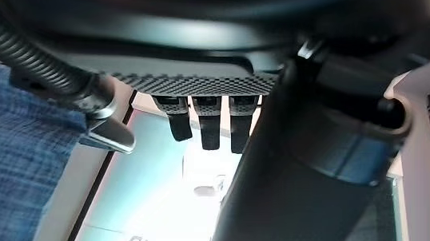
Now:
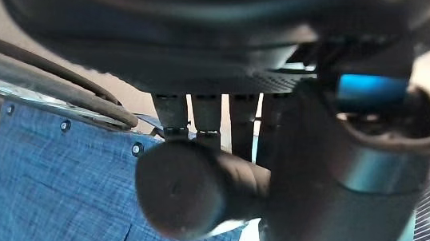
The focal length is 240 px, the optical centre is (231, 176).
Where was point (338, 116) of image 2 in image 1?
on the gripper
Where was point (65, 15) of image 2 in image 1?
on the gripper
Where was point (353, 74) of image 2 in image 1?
moved
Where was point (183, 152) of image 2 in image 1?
moved
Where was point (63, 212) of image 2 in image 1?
out of view
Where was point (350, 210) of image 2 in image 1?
on the gripper
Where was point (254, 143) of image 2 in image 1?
hidden
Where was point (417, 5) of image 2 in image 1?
on the gripper
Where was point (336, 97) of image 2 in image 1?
on the gripper
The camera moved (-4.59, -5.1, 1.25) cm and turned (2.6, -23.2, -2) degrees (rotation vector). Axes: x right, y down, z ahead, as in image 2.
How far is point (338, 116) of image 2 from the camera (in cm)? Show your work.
Same point in image 1: it moves with the camera, so can't triangulate
Depth ≈ 4.7 cm
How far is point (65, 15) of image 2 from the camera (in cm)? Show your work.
Same point in image 1: it moves with the camera, so can't triangulate
Depth ≈ 4.5 cm
